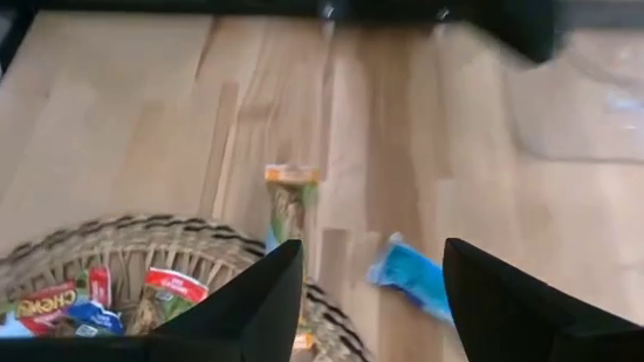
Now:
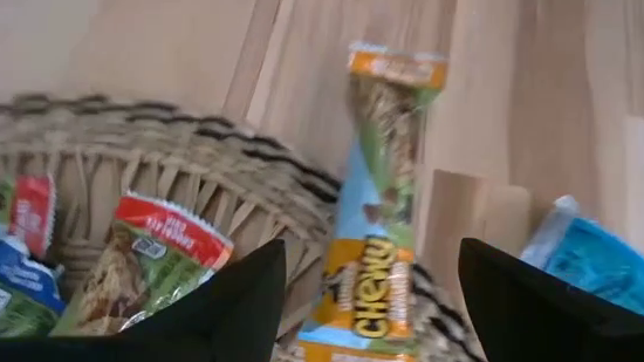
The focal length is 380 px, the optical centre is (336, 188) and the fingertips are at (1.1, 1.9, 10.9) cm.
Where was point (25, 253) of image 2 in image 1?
[102, 307]
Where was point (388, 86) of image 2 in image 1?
[284, 188]
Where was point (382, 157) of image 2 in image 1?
[283, 229]
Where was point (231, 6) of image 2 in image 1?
[197, 150]
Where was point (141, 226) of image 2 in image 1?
[159, 285]
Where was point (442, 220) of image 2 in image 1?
[328, 258]
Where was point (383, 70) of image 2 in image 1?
[284, 177]
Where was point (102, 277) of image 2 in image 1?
[142, 314]
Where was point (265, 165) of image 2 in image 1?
[224, 242]
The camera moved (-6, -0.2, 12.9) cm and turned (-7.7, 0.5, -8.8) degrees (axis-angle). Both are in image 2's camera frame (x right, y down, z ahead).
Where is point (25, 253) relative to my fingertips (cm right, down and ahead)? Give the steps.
In image 1: (102, 307)
Lens distortion: small
With the camera's turn undone = (102, 307) rotated by (7.7, -0.5, 8.8) degrees = (92, 217)
Disparity in x = 92 - 25 = 67 px
Pixels from centre = 92 - 336 = -244 px
Depth = (focal length * move right - pixels from centre * move ahead) / disparity = (380 * (-6) - (-244) * 12.9) / 67 = (-2280 - (-3147.6)) / 67 = 867.6 / 67 = 12.9 cm
Right of the camera: about -10.7 cm
Down from the camera: about 2.3 cm
Offset = (right, down, depth) - fingertips = (-10.7, 2.3, 12.9) - (1.1, 1.9, 10.9) = (-11.8, 0.4, 2.0) cm
Between the fingers? no
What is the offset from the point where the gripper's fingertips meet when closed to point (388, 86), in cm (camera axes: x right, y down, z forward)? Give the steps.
In image 1: (284, 188)
Lens distortion: small
With the camera's turn undone = (284, 188) rotated by (7.7, -0.5, 8.8) degrees = (285, 128)
Disparity in x = 285 - 388 = -103 px
Pixels from centre = 285 - 336 = -51 px
Depth = (focal length * move right - pixels from centre * move ahead) / disparity = (380 * (-6) - (-51) * 12.9) / (-103) = (-2280 - (-657.9)) / (-103) = -1622.1 / (-103) = 15.7 cm
Right of the camera = (x - centre x) * depth / focal length = (388 - 336) * 15.7 / 380 = 2.1 cm
Down from the camera = (y - centre y) * depth / focal length = (86 - 188) * 15.7 / 380 = -4.2 cm
Offset = (right, down, depth) - fingertips = (2.1, -4.2, 15.7) - (1.1, 1.9, 10.9) = (1.0, -6.1, 4.8) cm
Between the fingers? no
